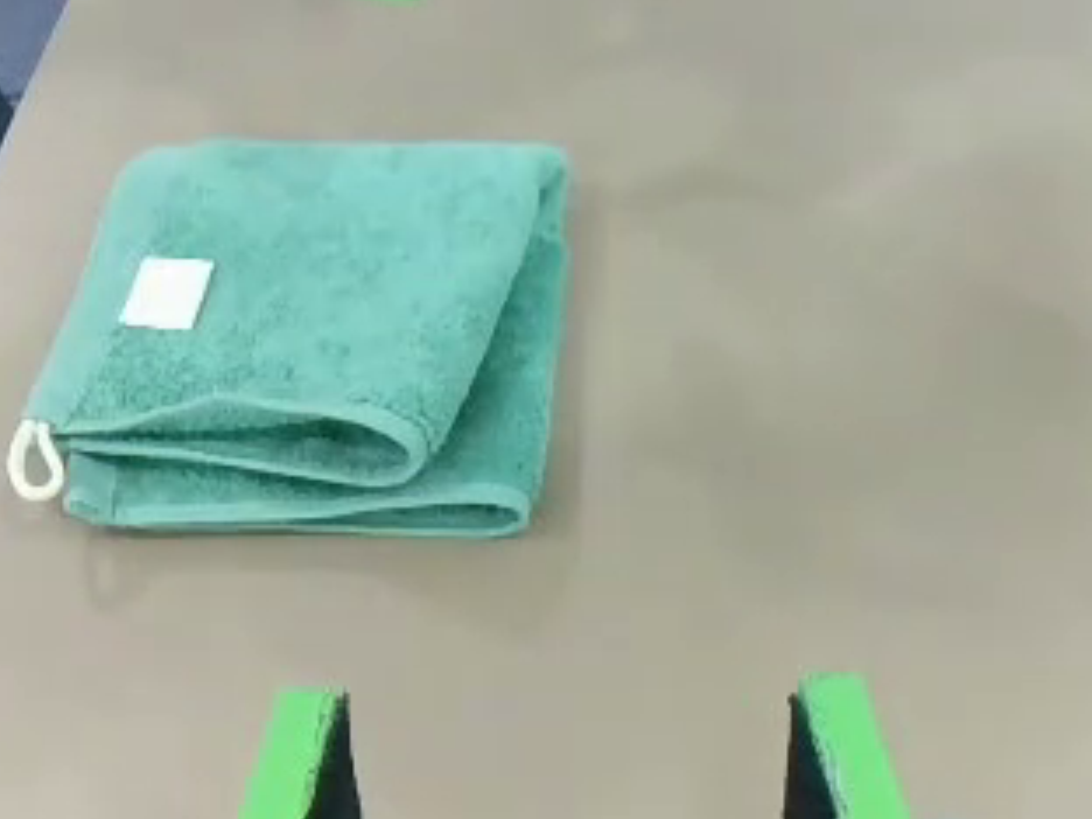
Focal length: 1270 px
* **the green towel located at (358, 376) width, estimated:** 19 centimetres
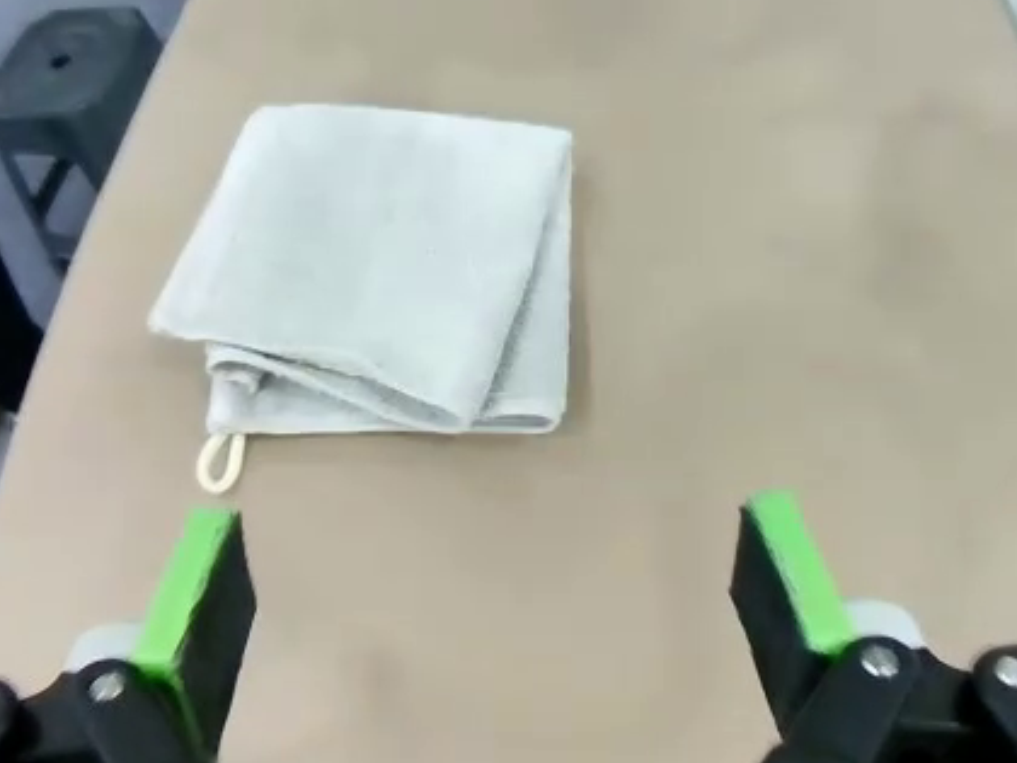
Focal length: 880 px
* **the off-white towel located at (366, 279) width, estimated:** 20 centimetres
